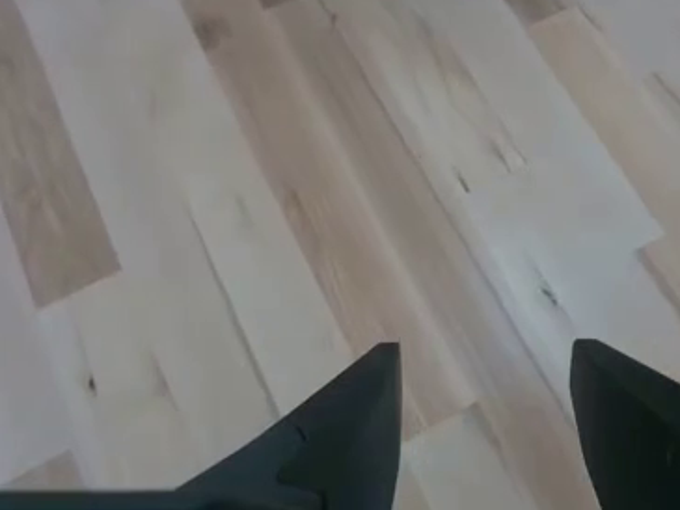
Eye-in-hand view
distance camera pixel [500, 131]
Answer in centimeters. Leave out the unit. 33.1
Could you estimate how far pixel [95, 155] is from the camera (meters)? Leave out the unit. 0.361
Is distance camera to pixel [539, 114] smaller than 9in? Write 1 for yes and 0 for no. 0
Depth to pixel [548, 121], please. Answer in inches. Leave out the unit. 12.9
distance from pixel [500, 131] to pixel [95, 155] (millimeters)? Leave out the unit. 227
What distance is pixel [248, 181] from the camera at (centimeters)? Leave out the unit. 34.2
